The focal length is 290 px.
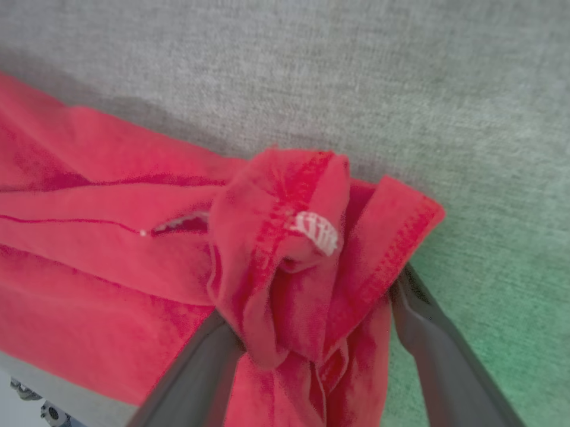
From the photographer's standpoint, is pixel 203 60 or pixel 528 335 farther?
pixel 203 60

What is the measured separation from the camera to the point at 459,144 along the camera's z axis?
7.4 cm

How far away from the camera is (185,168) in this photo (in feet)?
0.313

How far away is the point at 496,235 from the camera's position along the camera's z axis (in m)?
0.074

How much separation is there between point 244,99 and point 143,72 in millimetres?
40

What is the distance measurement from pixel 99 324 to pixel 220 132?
0.098 m

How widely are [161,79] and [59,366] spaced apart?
0.148 meters

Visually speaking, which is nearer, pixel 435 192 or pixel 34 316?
pixel 435 192

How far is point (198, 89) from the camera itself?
0.100 m

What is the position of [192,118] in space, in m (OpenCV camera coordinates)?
(-0.031, -0.032, 0.103)

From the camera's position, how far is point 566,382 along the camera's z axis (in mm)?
74

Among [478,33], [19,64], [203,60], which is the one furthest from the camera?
[19,64]

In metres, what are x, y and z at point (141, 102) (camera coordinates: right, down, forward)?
(-0.051, -0.039, 0.110)

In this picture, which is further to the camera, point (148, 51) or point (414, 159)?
point (148, 51)

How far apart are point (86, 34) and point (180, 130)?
0.177 feet

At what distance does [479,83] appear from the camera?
0.070 meters

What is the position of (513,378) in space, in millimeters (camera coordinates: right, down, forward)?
(68, 50, 79)

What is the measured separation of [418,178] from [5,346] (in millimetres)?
220

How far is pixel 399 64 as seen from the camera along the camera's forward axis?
0.251 feet

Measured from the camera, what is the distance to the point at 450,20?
0.071 metres

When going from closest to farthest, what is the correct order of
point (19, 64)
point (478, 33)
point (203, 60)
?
point (478, 33) < point (203, 60) < point (19, 64)

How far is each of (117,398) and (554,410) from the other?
174 mm

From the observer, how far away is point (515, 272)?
7.4 cm
